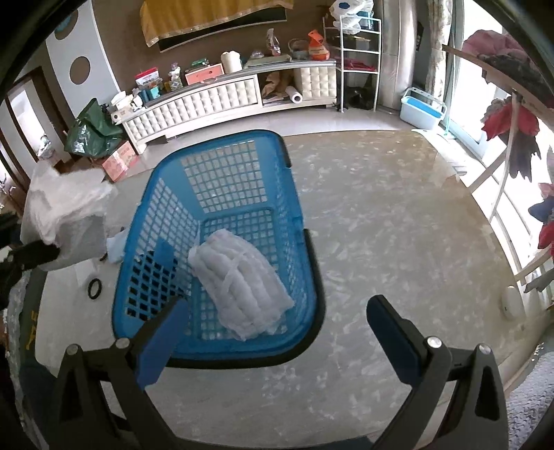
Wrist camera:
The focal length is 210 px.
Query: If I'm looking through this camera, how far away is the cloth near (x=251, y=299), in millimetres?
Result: Approximately 238 mm.
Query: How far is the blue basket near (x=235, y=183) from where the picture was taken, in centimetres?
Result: Approximately 30.5 cm.
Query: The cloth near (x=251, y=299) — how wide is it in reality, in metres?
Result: Approximately 0.088 m.
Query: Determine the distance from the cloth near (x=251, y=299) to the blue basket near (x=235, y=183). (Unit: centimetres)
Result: Approximately 16.8 cm.
